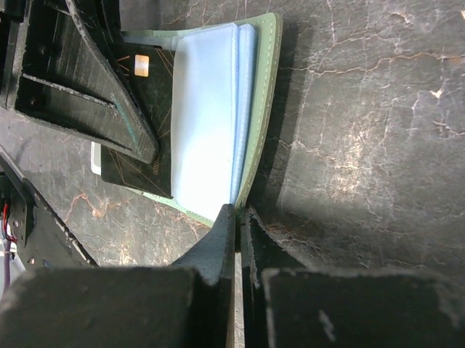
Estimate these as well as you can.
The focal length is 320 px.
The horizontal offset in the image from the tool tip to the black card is 5.3cm to the left.
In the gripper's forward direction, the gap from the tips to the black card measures 7.8cm.
